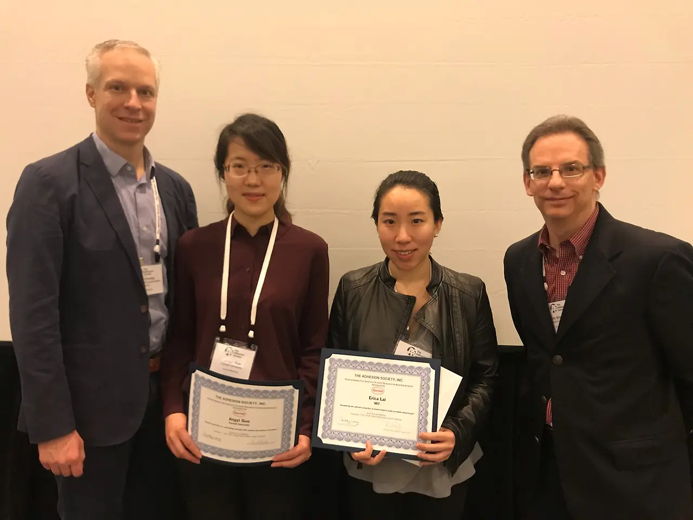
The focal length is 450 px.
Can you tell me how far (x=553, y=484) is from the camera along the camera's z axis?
1.63 m

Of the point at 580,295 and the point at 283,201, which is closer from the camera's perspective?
the point at 580,295

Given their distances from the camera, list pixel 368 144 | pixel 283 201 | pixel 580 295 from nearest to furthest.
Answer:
pixel 580 295
pixel 283 201
pixel 368 144

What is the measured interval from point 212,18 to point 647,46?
1.97m

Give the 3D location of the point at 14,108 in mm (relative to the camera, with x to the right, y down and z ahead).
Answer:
(-1545, -705, 2107)

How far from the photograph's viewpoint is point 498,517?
87.3 inches

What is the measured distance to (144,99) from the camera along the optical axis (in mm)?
1543

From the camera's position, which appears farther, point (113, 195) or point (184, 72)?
point (184, 72)

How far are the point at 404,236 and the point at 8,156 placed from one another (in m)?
1.94

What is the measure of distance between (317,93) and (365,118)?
9.8 inches

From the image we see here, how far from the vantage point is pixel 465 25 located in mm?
2029

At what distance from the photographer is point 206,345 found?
1540 mm

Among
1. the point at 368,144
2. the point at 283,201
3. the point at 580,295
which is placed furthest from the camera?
the point at 368,144

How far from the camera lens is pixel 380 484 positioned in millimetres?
1527

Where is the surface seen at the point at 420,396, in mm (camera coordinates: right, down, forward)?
(236, 436, 1447)

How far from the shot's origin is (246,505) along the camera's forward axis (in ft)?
5.29

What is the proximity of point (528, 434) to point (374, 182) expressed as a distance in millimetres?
1227

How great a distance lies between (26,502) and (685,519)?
2764 millimetres

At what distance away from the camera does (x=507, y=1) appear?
2016 millimetres

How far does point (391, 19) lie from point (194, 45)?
2.95ft

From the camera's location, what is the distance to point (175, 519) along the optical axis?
86.6 inches

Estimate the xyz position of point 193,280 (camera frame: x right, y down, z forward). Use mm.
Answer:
(-549, 75, 1618)

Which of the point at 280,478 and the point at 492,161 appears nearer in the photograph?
the point at 280,478
